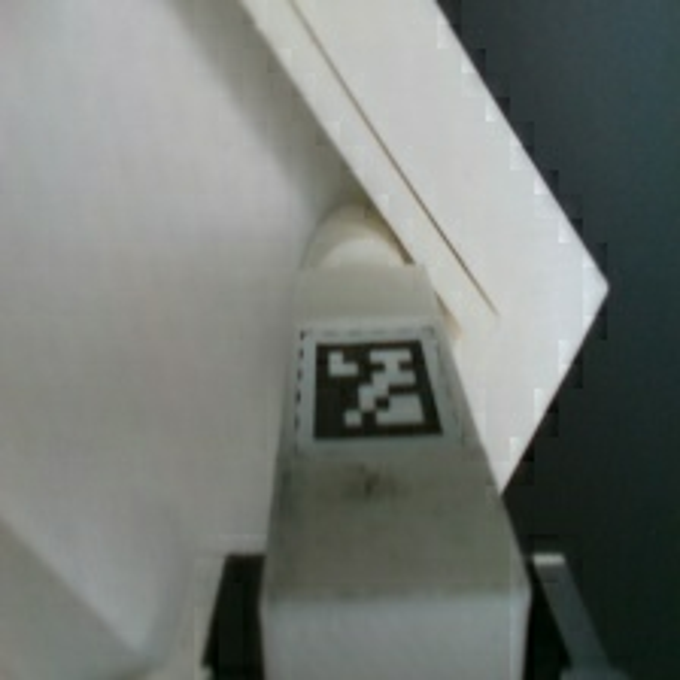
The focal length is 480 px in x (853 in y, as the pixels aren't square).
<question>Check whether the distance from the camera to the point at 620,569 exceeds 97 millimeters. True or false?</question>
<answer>true</answer>
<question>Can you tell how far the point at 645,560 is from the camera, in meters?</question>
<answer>about 0.17 meters</answer>
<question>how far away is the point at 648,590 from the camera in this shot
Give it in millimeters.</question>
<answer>about 172 millimeters</answer>
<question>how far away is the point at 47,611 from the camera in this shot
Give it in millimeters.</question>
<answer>about 163 millimeters</answer>
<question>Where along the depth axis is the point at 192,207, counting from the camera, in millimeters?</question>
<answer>about 140 millimeters</answer>
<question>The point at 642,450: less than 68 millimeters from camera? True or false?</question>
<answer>false</answer>
